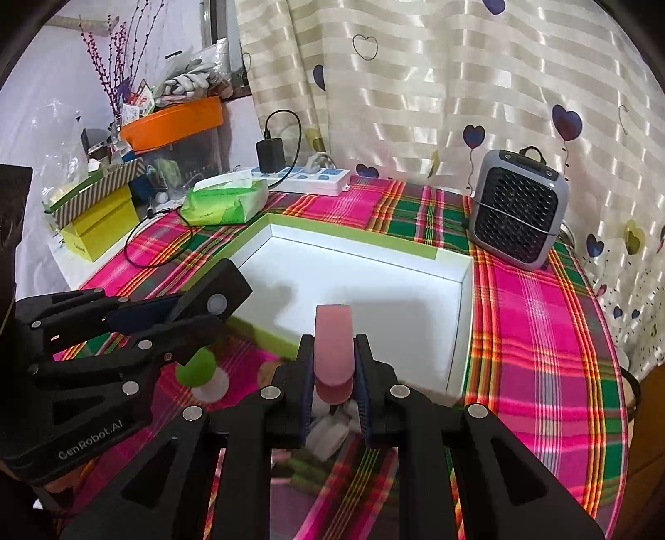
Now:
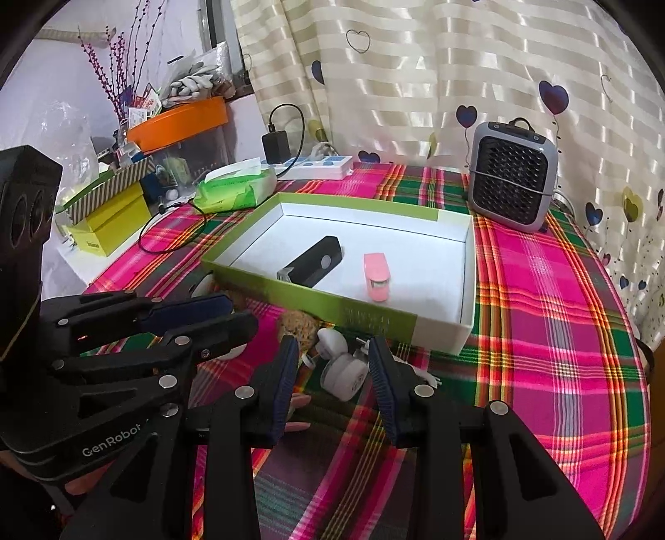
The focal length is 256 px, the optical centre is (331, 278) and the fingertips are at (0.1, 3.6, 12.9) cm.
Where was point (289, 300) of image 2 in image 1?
[275, 344]
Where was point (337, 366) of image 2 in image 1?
[319, 430]
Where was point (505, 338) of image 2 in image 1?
[493, 395]
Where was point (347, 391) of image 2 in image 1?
[327, 452]
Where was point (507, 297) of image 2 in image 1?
[500, 349]
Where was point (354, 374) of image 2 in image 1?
[335, 438]
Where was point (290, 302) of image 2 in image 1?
[275, 346]
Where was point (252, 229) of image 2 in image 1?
[239, 252]
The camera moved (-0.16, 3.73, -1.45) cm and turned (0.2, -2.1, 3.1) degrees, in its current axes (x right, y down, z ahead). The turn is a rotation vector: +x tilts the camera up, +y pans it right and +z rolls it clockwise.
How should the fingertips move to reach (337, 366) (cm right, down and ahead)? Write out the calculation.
Same point in image 1: (319, 430)
Lens distortion: too large to triangulate
Depth ≈ 14.4 cm
Right of the camera ≈ 0.4 cm
Down from the camera ≈ 5.2 cm
Offset = (right, down, depth) - fingertips = (0.4, 5.2, 14.4) - (0.1, 3.6, 12.9) = (0.3, 1.6, 1.5) cm
Would closing now pinch that exact spot? no
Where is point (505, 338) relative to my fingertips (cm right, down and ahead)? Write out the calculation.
Same point in image 1: (493, 395)
Lens distortion: too large to triangulate
Depth ≈ 16.4 cm
Right of the camera ≈ 13.8 cm
Down from the camera ≈ 4.7 cm
Offset = (right, down, depth) - fingertips = (13.8, 4.7, 16.4) - (0.1, 3.6, 12.9) = (13.7, 1.1, 3.5) cm
Would closing now pinch that exact spot? no
